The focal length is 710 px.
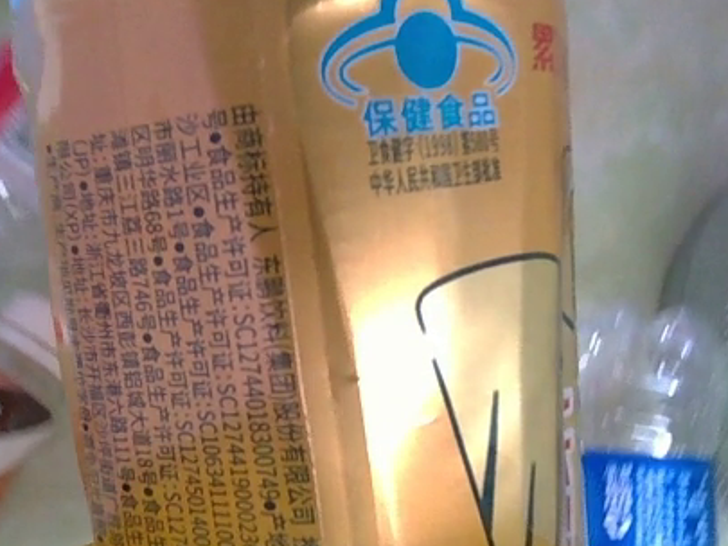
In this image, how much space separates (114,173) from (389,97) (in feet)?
0.083

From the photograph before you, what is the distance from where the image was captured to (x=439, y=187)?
0.063 meters

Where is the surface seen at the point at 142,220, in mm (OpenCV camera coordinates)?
(-20, -5, 63)

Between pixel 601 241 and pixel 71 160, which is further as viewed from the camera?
pixel 601 241

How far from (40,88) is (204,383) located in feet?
0.106

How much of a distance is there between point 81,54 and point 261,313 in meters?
0.028

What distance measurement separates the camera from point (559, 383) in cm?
7.1

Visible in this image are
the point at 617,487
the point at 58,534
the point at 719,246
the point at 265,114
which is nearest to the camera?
the point at 265,114

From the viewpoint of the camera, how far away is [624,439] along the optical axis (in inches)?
8.36

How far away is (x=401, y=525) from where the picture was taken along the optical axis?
6.2cm

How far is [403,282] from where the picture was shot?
0.062 meters

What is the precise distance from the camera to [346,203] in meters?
0.061

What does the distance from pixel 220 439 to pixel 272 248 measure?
0.058ft

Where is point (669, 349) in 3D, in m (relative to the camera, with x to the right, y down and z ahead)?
(0.097, 0.024, 0.226)

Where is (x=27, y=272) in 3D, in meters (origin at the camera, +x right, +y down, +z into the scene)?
(-0.110, 0.000, 0.226)

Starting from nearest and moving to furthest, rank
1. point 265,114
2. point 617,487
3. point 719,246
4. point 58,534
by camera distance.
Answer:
point 265,114
point 617,487
point 58,534
point 719,246

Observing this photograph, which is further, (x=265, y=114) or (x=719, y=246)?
(x=719, y=246)

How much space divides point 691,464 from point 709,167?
0.505 feet

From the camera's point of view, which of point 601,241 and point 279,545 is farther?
point 601,241

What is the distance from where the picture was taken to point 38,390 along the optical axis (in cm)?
21.0

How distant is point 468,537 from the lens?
0.064 metres

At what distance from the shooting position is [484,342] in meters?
0.065
